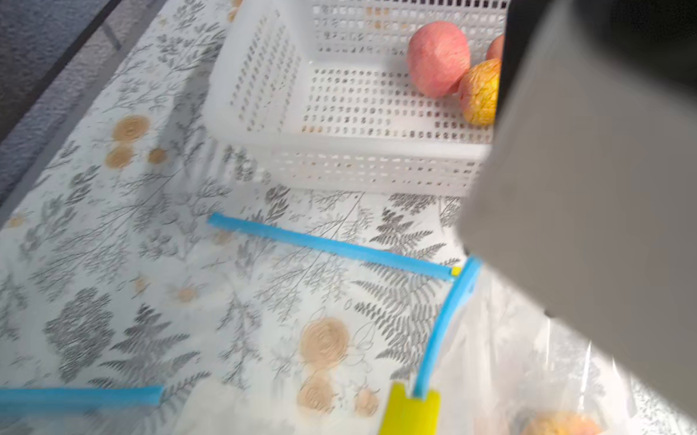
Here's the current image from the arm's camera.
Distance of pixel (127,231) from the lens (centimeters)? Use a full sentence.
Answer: The camera is separated from pixel (127,231) by 41 centimeters.
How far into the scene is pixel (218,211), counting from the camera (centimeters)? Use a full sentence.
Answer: The estimated depth of pixel (218,211) from the camera is 41 centimeters.
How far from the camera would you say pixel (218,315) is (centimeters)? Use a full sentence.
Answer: In camera coordinates, pixel (218,315) has a depth of 35 centimeters.
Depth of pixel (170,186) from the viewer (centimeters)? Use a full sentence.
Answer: From where the picture was taken, pixel (170,186) is about 43 centimeters away.
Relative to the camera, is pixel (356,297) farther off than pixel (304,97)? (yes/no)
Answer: no
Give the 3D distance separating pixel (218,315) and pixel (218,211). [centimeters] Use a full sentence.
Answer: The direct distance between pixel (218,315) and pixel (218,211) works out to 10 centimeters.
